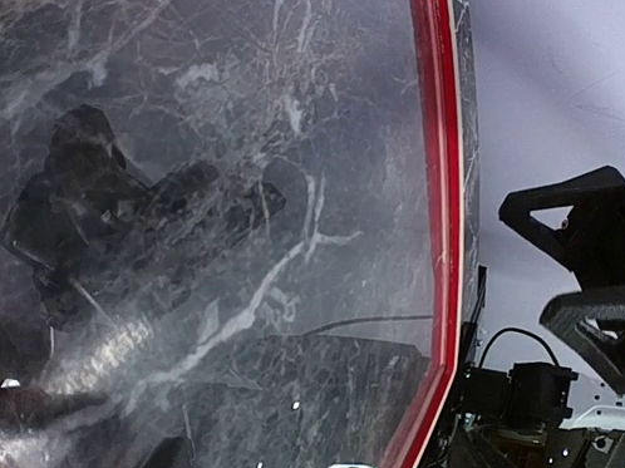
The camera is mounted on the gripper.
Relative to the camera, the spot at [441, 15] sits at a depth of 10.1 in.
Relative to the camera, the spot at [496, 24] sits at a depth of 18.4 in.
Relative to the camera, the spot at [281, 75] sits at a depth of 5.3 in.
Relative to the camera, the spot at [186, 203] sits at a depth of 4.2 in.
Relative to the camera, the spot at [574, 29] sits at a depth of 16.8 in.
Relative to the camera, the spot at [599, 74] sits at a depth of 17.2 in.
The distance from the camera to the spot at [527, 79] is 19.1 in.
